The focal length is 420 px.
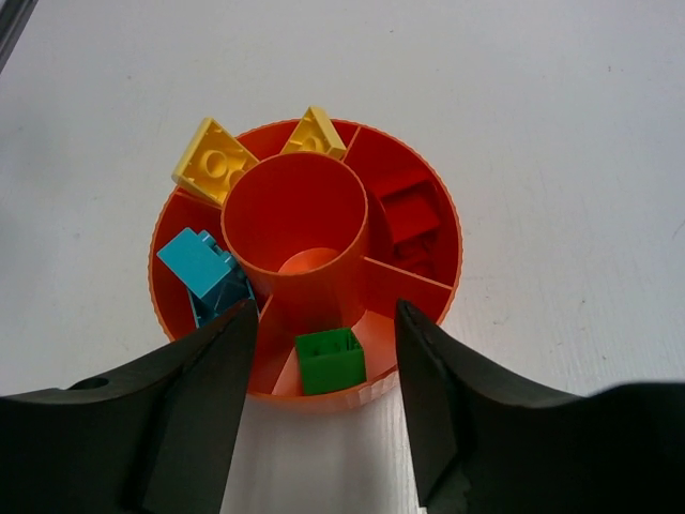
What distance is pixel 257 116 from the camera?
36.1cm

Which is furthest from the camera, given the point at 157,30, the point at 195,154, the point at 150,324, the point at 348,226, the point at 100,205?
the point at 157,30

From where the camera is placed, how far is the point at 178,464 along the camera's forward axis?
81mm

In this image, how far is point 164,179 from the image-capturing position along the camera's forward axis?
13.28 inches

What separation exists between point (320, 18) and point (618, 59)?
10.88 inches

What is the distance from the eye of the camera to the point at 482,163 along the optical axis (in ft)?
1.07

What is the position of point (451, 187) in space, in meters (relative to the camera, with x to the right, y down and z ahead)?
(0.082, -0.057, 0.318)

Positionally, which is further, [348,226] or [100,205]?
[100,205]

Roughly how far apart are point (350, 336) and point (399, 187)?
78mm

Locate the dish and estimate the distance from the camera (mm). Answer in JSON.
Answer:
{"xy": [441, 193], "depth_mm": 208}

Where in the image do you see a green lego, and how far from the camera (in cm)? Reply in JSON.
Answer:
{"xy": [329, 360], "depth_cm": 20.1}

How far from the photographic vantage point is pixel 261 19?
417 millimetres

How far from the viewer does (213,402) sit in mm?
103

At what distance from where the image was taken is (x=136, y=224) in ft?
1.05

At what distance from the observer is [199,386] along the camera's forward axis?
0.303ft

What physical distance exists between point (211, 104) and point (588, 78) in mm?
330

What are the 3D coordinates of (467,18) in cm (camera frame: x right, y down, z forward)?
(12.0, -23.6, 40.0)

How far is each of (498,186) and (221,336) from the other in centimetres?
26.7
